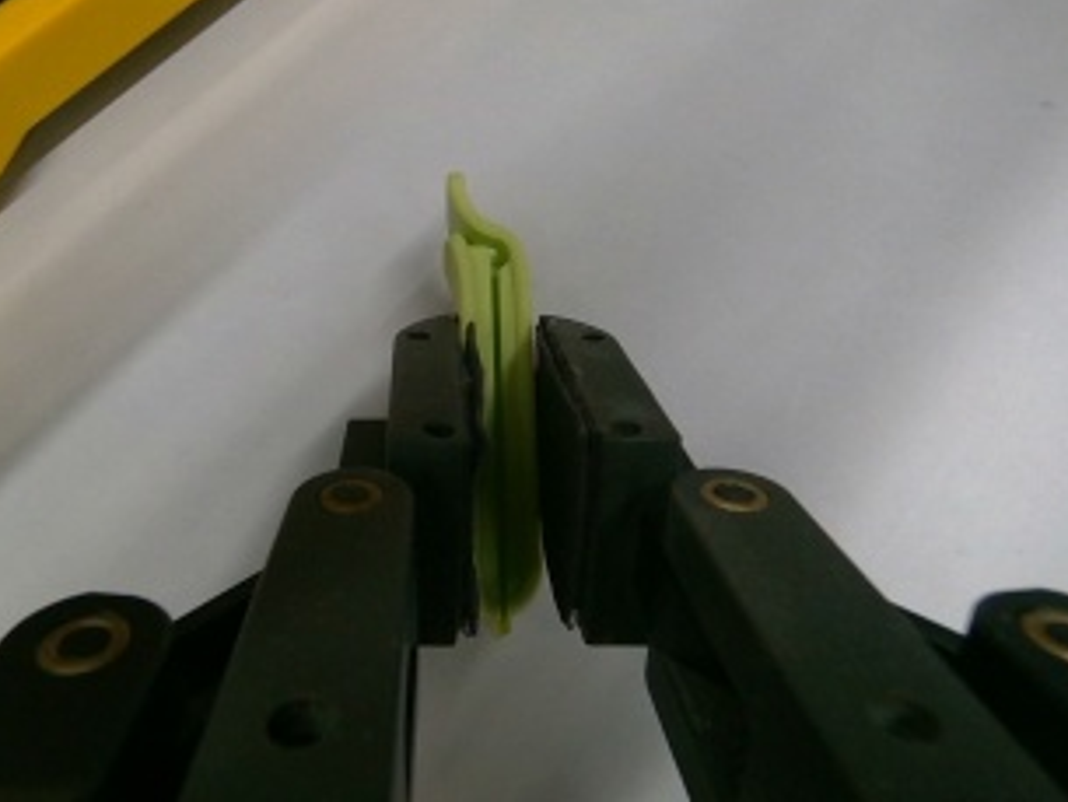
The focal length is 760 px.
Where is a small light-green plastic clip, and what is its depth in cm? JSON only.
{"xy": [502, 397], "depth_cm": 9.4}
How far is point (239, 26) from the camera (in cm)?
16.3
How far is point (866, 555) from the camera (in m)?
0.111
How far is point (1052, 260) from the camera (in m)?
0.127
